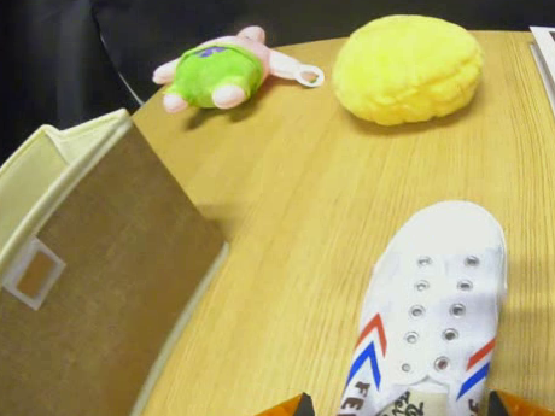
the spot at pixel x=239, y=321 observed depth - 0.31 m
the spot at pixel x=469, y=129 observed depth - 0.37 m
the spot at pixel x=310, y=50 observed depth - 0.66 m
the spot at pixel x=329, y=224 observed depth - 0.35 m
the spot at pixel x=459, y=164 observed depth - 0.34 m
